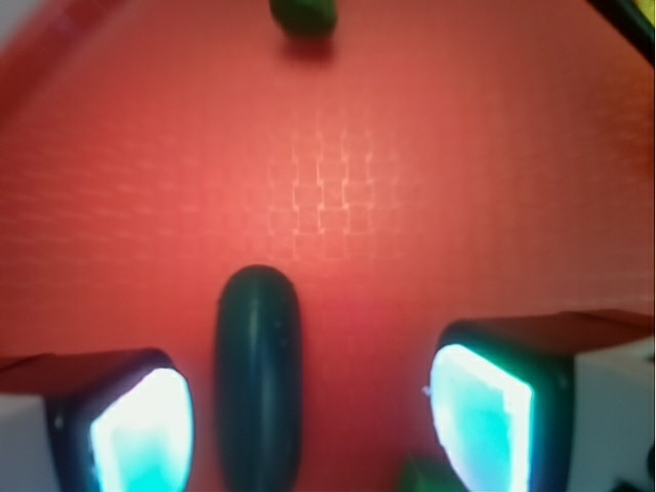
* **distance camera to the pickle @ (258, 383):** 9.0 centimetres
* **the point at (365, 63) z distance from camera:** 11.3 centimetres
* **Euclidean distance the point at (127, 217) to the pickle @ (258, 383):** 7.5 centimetres
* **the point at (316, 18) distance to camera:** 9.9 centimetres
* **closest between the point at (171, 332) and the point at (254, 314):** the point at (254, 314)
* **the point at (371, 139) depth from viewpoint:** 11.2 centimetres
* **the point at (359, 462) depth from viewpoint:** 10.9 centimetres
